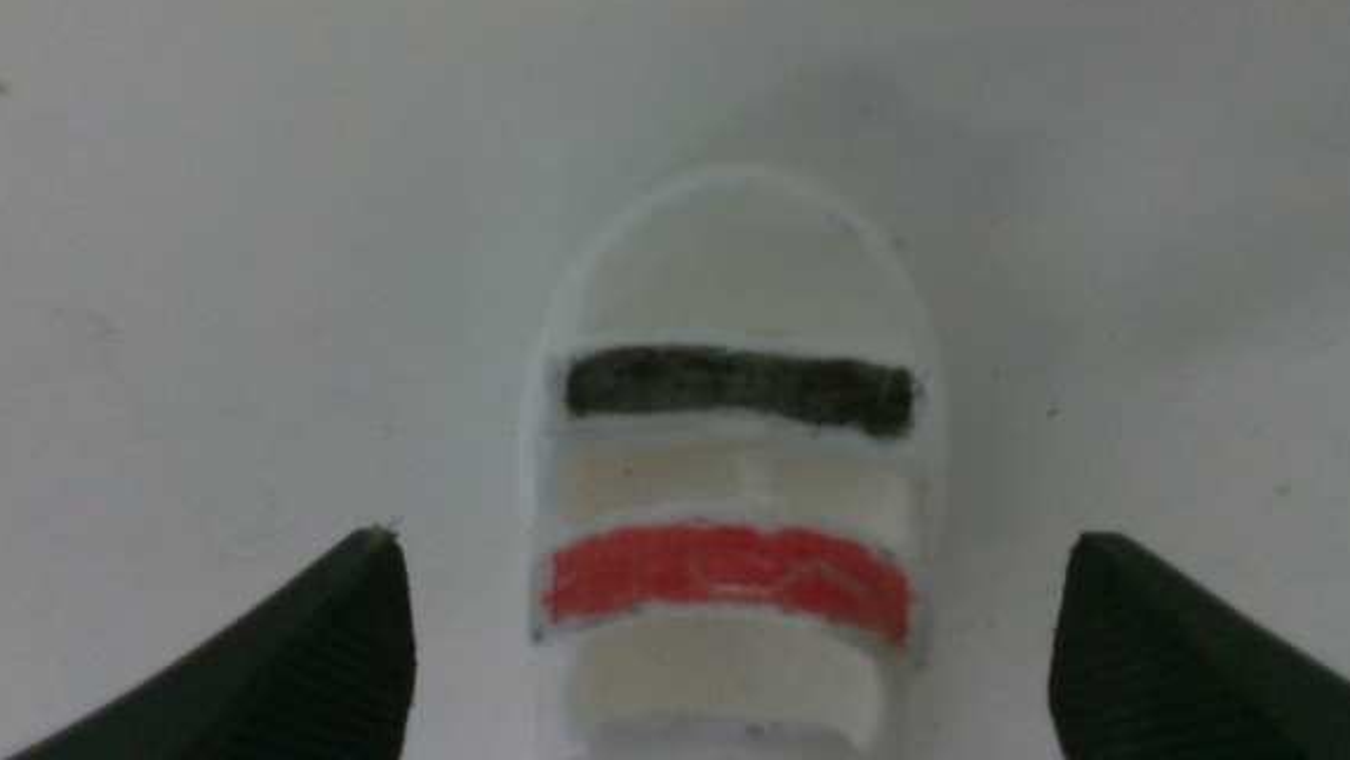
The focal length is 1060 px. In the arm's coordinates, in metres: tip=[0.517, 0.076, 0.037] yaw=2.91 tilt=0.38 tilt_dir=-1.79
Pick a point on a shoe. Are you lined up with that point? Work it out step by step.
Shoe: pixel (730, 478)
Going straight down, the gripper lands at: (719, 624)
Offset right in the image ≈ 0.002 m
Offset up in the image ≈ 0.016 m
Image right, in the arm's axes = (cos(yaw), sin(yaw)) = (cos(2.91), sin(2.91)) = (-0.973, 0.230)
Image up, in the arm's axes = (-sin(yaw), cos(yaw)) = (-0.230, -0.973)
Move = offset right × image right + offset up × image up = 0.002 × (-0.973, 0.230) + 0.016 × (-0.230, -0.973) = (-0.006, -0.015) m
New position = tip + move = (0.517, 0.076) + (-0.006, -0.015) = (0.511, 0.061) m
Length of the move = √((-0.006)² + (-0.015)²) = 0.016 m
Lined up (within 0.02 m)? 0.016 < 0.02, so yes
